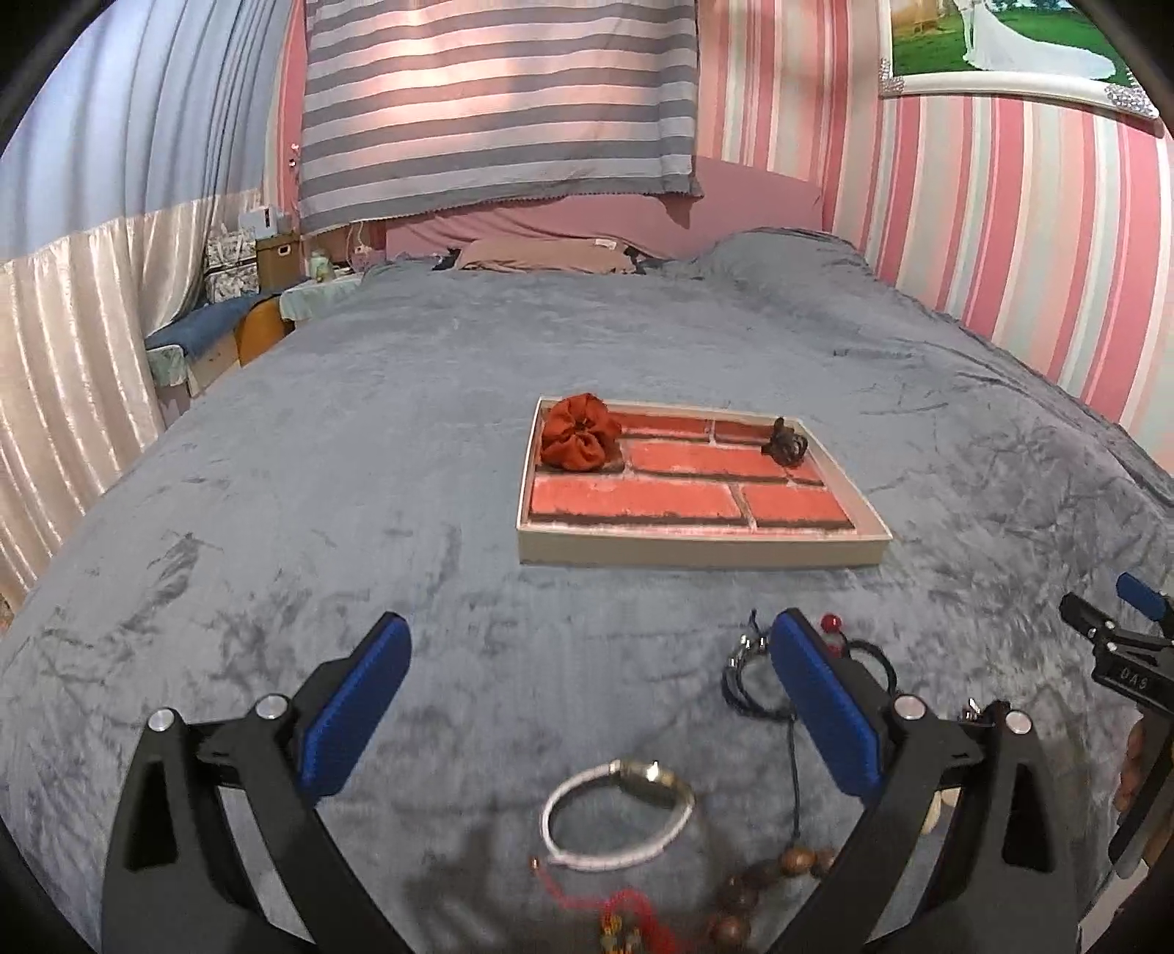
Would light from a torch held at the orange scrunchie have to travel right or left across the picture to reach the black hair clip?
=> Right.
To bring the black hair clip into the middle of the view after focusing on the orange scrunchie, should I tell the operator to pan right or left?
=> Right.
